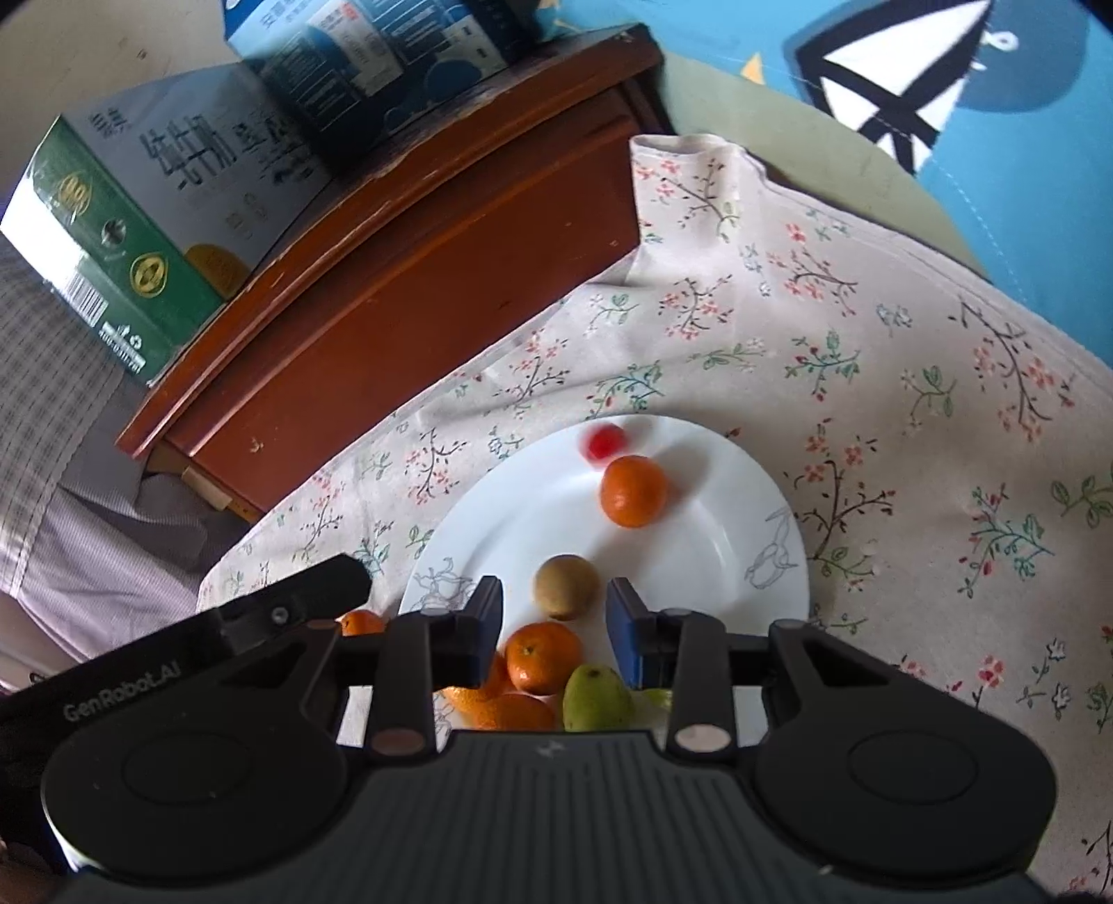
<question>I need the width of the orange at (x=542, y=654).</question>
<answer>3.1 cm</answer>
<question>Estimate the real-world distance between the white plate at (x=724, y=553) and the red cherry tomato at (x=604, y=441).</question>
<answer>8.8 cm</answer>
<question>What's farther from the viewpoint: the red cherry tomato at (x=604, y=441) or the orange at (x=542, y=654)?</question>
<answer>The red cherry tomato</answer>
